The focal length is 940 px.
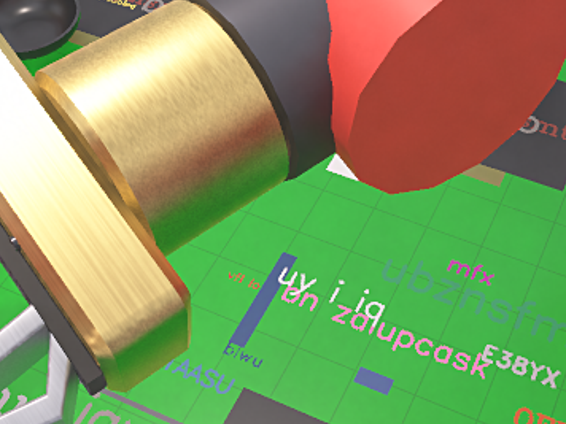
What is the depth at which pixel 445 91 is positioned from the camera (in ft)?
1.06

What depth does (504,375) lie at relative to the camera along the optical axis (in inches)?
24.87

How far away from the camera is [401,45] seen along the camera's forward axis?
291 mm

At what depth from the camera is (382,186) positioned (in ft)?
1.13

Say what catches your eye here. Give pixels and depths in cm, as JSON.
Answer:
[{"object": "bowl", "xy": [34, 16], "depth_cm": 87.7}]

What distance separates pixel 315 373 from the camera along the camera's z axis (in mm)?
644

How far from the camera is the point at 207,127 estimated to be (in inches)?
11.65

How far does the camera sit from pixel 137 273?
11.00 inches

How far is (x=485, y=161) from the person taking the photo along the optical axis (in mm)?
744
